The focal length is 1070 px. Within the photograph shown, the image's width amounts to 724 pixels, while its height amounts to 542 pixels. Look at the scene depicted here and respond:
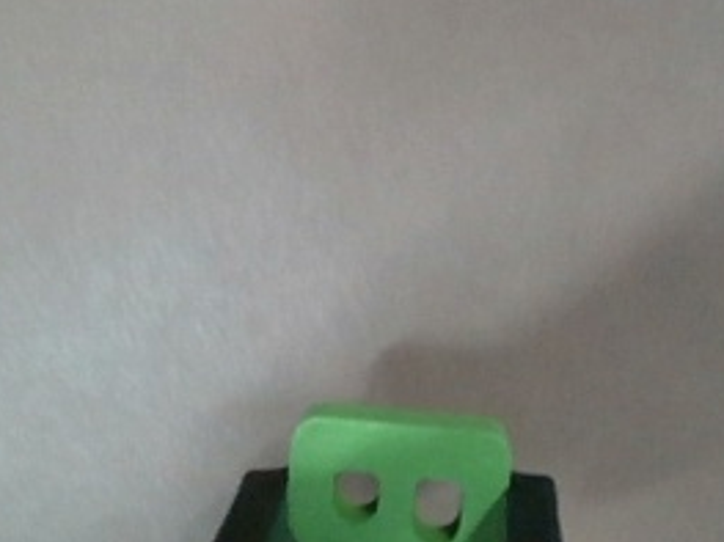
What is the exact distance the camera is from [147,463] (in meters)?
0.194

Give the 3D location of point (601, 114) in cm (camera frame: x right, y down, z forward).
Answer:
(4.1, -2.7, 17.9)

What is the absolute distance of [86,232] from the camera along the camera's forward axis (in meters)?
0.191

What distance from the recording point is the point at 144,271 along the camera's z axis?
7.51 inches

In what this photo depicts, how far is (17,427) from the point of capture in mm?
196

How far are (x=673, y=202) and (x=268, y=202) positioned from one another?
0.070 metres

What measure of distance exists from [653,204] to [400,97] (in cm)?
4.7

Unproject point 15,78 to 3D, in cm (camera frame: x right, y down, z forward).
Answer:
(-6.0, -3.4, 18.9)

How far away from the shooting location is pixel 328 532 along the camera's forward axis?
0.510 feet

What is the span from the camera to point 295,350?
189 mm

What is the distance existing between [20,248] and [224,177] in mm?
38

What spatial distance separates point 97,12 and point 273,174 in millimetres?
42

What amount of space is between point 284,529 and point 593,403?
0.195 feet

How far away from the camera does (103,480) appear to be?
196 millimetres

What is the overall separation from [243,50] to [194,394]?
60 millimetres

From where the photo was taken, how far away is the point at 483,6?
0.587 feet

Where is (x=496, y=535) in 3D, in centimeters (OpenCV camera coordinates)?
(1.9, 3.7, 15.4)

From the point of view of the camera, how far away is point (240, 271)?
0.189 metres
